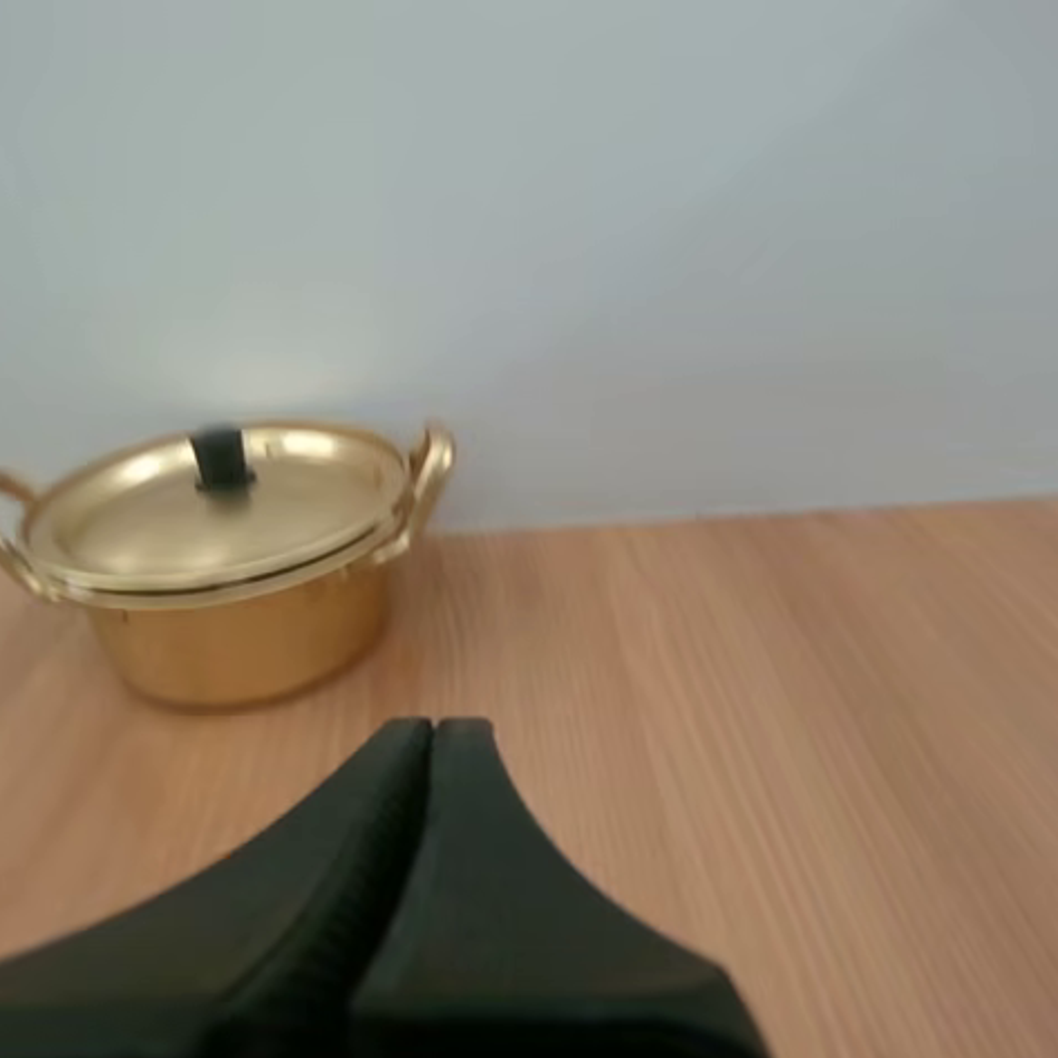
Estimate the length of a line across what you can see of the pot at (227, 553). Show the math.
True size ≈ 11.7 cm
Edge pixels: (197, 434), (245, 700)
Apparent size = √((245 - 197)² + (700 - 434)²) = 270 px
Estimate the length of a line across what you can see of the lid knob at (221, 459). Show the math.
True size ≈ 2.8 cm
Edge pixels: (217, 429), (227, 491)
Apparent size = √((227 - 217)² + (491 - 429)²) = 63 px
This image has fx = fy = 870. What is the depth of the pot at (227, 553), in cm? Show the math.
Distance from the camera = focal length · true size / apparent size = 870 · 11.7 / 270 = 37.7 cm
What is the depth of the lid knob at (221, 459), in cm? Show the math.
Distance from the camera = focal length · true size / apparent size = 870 · 2.8 / 63 = 38.7 cm
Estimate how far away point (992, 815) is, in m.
0.303
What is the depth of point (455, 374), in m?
0.467
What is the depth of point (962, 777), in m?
0.321
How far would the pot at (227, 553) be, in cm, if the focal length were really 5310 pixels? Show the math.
Distance from the camera = focal length · true size / apparent size = 5310 · 11.7 / 270 = 230.1 cm
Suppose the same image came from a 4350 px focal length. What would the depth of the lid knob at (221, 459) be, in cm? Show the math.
Distance from the camera = focal length · true size / apparent size = 4350 · 2.8 / 63 = 193.3 cm
